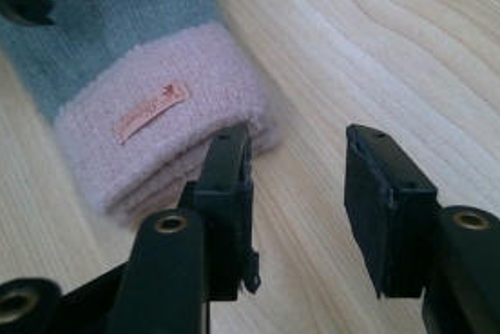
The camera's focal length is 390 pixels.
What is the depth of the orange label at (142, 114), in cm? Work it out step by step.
True span ≈ 3.1 cm
Edges: (117, 132), (185, 85)
Span in the image = √((185 - 117)² + (132 - 85)²) = 83 px
Depth = focal length × true span / span in the image = 390 × 3.1 / 83 = 14.6 cm
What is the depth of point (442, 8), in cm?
18.4
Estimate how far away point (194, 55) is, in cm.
15.4
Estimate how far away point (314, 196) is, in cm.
15.9
